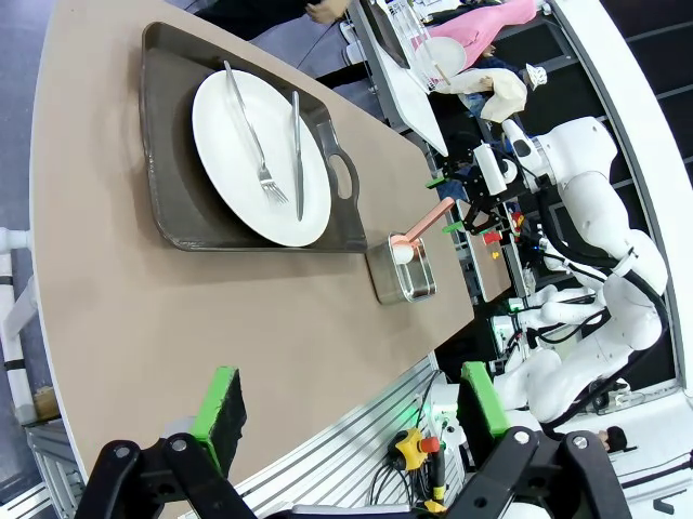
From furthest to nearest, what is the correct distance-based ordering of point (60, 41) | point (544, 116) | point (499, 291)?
1. point (544, 116)
2. point (499, 291)
3. point (60, 41)

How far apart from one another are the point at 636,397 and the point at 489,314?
130.52 inches

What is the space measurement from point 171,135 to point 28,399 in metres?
0.94

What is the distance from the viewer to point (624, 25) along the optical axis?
3.29 m

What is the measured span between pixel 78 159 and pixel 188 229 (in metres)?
0.13

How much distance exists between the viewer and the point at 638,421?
126.20 inches

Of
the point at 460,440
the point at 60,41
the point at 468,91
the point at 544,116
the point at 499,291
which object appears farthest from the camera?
the point at 544,116

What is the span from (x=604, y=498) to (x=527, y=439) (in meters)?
0.03

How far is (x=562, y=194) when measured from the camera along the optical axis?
592 millimetres

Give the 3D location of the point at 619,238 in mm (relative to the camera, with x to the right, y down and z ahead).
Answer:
(442, -44, 527)

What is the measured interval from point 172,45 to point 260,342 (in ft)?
1.20

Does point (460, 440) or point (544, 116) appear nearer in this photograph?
point (460, 440)

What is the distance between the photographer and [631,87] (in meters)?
3.40

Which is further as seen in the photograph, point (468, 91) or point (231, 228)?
point (468, 91)

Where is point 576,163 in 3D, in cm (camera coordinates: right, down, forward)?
(37.5, -16.6, 55.0)

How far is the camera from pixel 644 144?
342.0cm

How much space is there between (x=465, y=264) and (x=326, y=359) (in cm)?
177.9

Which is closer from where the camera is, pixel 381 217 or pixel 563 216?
pixel 381 217

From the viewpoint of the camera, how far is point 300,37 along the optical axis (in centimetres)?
275.3

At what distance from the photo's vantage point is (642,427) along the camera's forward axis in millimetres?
3045

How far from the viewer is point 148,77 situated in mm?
359

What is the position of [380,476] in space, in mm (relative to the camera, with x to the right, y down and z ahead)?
(76, 460, 772)

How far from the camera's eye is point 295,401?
0.43 meters
